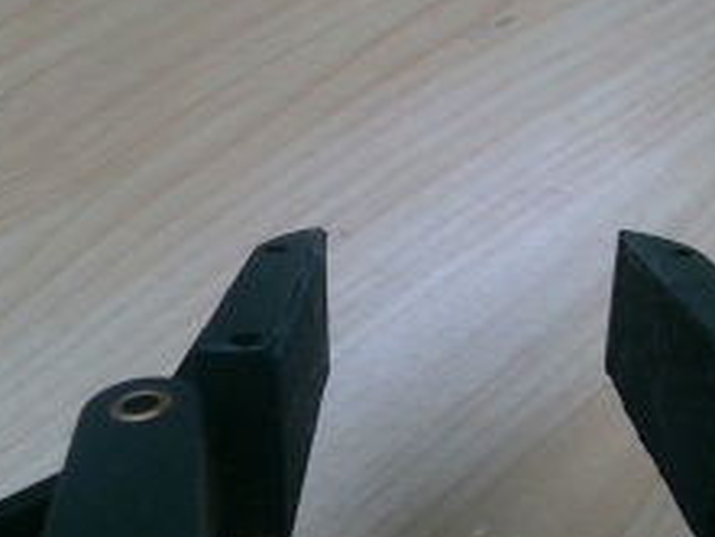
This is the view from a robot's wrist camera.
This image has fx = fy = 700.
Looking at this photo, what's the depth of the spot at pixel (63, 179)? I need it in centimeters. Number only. 19.0
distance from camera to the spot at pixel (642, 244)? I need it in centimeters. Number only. 9.4
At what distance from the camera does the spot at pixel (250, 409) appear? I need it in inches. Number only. 3.0
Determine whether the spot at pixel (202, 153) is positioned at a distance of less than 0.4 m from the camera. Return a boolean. True
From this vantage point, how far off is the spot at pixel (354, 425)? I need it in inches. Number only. 5.8
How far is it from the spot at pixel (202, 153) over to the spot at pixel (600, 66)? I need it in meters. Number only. 0.114
